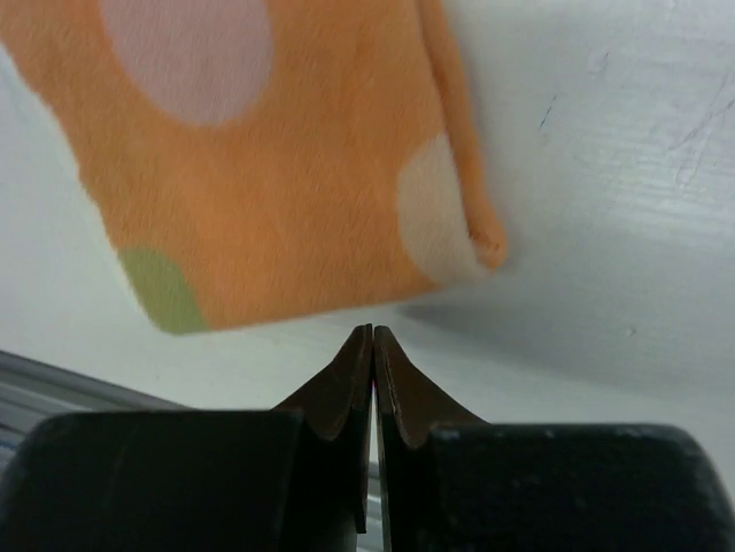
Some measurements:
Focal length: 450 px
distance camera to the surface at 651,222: 0.124 m
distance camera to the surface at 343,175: 0.138 m
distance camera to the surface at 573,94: 0.116 m
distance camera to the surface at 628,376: 0.149 m
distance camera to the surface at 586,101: 0.115 m
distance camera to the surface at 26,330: 0.242 m
